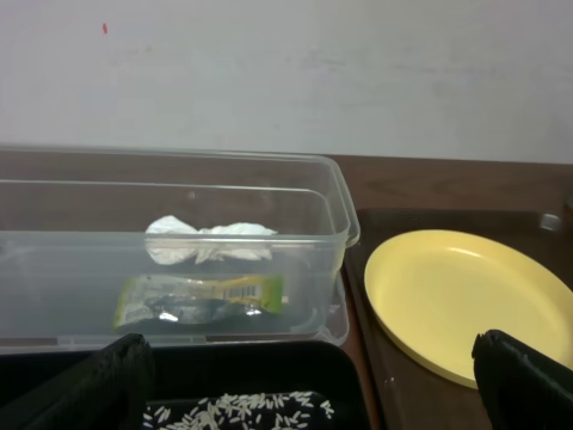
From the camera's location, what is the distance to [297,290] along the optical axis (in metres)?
0.29

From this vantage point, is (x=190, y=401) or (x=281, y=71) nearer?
(x=190, y=401)

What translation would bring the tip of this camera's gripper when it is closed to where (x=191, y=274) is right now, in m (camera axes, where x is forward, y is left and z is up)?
(0.175, 0.070, -0.007)

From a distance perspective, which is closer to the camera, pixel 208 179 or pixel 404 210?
pixel 208 179

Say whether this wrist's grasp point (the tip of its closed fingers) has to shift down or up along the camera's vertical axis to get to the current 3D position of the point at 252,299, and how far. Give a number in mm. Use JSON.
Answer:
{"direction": "down", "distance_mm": 29}

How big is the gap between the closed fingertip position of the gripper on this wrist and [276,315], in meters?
0.21

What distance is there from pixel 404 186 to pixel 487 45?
0.24 meters

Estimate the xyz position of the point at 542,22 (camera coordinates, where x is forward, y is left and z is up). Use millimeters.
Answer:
(521, -362, 273)

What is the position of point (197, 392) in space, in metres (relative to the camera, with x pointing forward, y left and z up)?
(0.256, 0.058, -0.116)

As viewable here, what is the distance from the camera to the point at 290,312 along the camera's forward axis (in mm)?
299

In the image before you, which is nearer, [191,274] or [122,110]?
[191,274]

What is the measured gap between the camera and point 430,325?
31.1 centimetres

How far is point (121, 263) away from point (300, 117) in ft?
1.29

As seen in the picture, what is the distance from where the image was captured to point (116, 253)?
10.00 inches

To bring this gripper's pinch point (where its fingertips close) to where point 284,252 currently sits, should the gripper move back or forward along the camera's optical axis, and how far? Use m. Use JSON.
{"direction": "forward", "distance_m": 0.164}

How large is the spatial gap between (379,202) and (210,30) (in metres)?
0.32

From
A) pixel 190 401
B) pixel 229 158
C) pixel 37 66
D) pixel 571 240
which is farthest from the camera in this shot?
pixel 37 66

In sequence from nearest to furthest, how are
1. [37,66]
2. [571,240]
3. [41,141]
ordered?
[571,240] < [37,66] < [41,141]

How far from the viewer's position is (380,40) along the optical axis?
53.3 centimetres

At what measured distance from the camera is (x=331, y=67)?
1.807 ft

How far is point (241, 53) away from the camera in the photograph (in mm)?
541

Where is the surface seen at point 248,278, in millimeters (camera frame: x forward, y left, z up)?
(276, 26, -45)

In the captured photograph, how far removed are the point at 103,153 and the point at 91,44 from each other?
274 millimetres

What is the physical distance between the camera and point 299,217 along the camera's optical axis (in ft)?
1.24

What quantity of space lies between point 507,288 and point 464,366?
11.4cm

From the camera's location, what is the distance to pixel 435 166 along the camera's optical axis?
59.4 cm

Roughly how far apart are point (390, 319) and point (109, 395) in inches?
10.60
